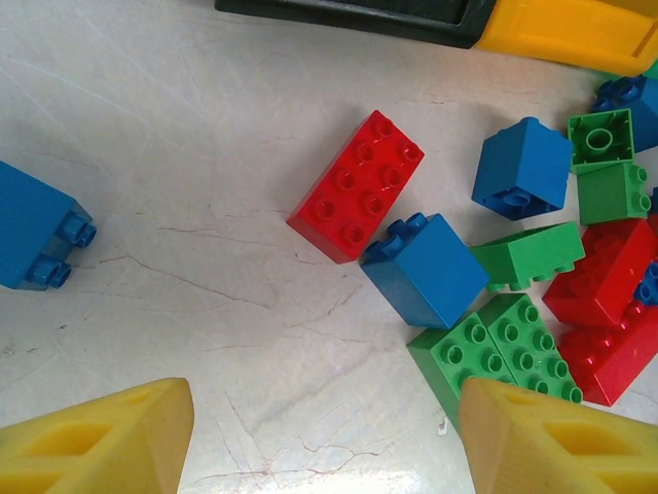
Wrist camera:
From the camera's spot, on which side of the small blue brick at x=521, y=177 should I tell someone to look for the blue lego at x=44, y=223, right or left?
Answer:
Left
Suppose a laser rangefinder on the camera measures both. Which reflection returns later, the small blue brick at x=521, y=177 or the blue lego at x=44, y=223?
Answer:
The small blue brick
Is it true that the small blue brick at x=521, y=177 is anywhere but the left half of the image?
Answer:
Yes
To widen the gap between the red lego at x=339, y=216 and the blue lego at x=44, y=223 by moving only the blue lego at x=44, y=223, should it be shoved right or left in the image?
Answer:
Left
